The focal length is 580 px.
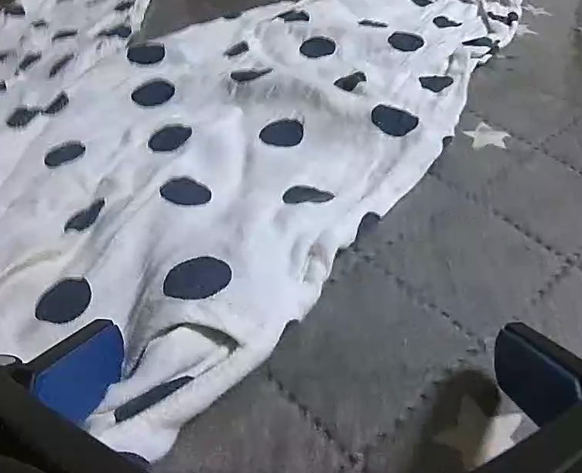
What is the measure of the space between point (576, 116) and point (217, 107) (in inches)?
7.37

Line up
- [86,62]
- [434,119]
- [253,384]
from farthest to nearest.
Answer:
1. [86,62]
2. [434,119]
3. [253,384]

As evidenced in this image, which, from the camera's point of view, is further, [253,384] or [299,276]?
[299,276]

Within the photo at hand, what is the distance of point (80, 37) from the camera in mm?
391

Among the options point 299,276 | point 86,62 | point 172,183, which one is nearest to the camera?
point 299,276

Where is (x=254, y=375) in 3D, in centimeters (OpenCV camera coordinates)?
(-1.1, 4.1, 16.4)

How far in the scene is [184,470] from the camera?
5.54 inches

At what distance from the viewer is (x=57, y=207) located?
0.22 m

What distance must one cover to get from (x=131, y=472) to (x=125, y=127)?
0.23m

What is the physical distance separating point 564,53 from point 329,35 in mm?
155

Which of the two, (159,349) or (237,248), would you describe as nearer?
(159,349)

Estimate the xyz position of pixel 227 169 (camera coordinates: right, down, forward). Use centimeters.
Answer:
(-2.7, -2.8, 23.9)

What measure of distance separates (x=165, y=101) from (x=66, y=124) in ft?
0.17

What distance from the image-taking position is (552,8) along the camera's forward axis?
0.40m

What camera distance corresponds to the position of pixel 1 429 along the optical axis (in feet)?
0.24

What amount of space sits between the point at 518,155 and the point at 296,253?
118mm

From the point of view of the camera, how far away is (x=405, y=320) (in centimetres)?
17.7

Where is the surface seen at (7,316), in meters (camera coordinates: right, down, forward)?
(-0.094, 0.028, 0.172)

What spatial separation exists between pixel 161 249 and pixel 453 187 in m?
0.12

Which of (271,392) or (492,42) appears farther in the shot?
(492,42)

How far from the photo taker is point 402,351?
0.17 metres

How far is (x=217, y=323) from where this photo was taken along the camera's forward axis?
0.17 m

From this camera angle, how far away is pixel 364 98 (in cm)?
27.8
